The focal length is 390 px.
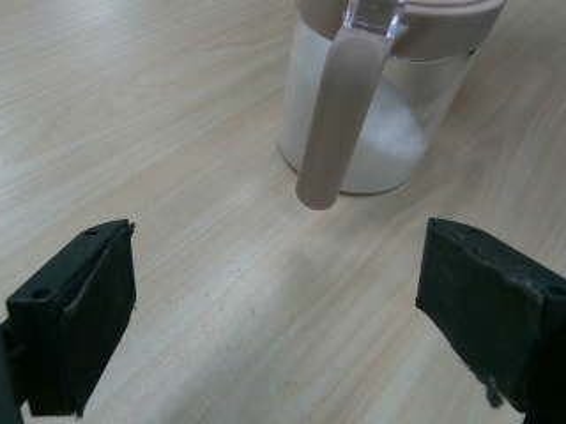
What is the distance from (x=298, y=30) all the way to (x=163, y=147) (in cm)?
9.5

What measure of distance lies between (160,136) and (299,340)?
0.452 ft

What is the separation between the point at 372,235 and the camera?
0.615ft

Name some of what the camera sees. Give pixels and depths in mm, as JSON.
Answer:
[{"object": "jar", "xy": [393, 124], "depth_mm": 172}, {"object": "beige handle", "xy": [333, 124], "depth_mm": 135}]

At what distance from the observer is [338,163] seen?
145mm

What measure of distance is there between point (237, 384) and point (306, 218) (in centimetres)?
8.4

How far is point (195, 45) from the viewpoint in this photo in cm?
28.8

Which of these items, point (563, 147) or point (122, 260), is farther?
point (563, 147)

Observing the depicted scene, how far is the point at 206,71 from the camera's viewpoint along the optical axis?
0.870 ft

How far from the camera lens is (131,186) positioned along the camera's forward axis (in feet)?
0.618

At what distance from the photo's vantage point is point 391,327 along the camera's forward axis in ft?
0.518

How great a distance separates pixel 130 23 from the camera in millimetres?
301

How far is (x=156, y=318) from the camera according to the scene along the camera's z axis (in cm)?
14.6

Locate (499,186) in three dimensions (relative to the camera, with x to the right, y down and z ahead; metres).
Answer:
(0.118, -0.014, 0.222)

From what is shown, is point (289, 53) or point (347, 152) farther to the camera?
point (289, 53)

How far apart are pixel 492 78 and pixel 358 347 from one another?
251mm

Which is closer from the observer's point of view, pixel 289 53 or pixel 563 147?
pixel 563 147

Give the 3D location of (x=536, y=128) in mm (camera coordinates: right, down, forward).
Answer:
(164, -55, 265)
